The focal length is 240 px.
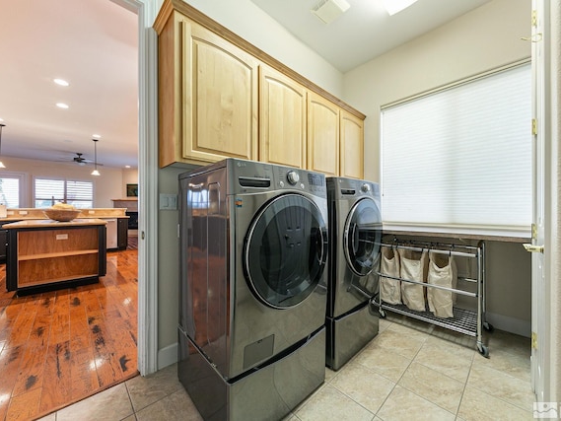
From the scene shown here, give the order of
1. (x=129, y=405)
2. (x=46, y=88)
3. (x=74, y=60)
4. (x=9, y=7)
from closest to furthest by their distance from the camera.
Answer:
(x=129, y=405) → (x=9, y=7) → (x=74, y=60) → (x=46, y=88)

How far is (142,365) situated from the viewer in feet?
5.10

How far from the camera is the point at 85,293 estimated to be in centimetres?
303

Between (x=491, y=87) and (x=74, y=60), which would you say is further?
(x=74, y=60)

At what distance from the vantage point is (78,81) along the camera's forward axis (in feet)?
10.1

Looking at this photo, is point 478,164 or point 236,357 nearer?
point 236,357

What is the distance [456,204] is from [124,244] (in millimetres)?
6619

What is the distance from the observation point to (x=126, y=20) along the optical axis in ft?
6.92

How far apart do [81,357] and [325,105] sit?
2.86m

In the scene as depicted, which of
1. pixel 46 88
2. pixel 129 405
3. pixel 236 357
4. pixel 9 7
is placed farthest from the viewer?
pixel 46 88

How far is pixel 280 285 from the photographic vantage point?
3.82ft

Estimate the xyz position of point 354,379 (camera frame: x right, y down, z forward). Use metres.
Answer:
(0.48, 1.07, 1.50)

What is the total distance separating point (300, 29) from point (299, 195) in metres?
2.12

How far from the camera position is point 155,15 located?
5.17 feet

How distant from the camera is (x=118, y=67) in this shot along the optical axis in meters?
2.80

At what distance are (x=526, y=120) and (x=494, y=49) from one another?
2.25 ft

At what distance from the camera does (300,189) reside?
49.2 inches

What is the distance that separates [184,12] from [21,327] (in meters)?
2.88

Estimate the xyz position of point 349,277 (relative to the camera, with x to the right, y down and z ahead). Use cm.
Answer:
(49, 47, 165)

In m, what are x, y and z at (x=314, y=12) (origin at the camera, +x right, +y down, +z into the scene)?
(0.31, -1.79, 2.14)

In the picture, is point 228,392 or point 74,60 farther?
point 74,60

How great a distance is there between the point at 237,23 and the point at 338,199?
173cm

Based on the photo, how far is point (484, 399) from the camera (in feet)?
4.29
